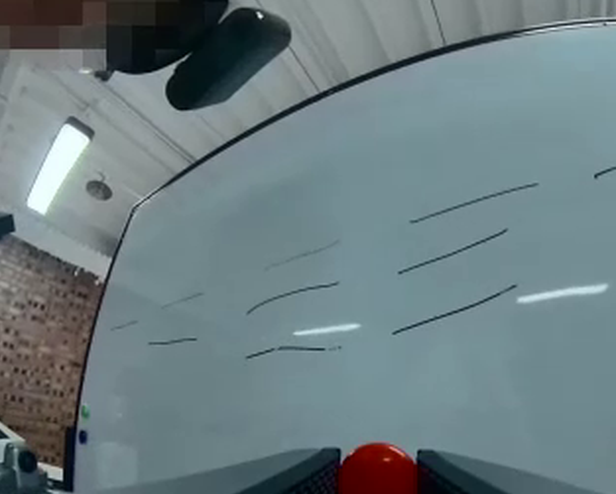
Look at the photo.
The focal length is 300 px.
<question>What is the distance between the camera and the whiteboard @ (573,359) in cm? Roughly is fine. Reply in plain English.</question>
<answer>The whiteboard @ (573,359) sits about 15 cm away.</answer>
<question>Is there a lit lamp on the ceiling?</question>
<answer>Yes, a lit lamp is visible on the ceiling.</answer>
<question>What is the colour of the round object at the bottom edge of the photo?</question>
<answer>The round object is red.</answer>
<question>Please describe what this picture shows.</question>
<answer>The picture shows a large whiteboard marked with several dark strokes, with a brick wall and a lit ceiling lamp to the left and a round red object between grey gripper parts at the bottom.</answer>
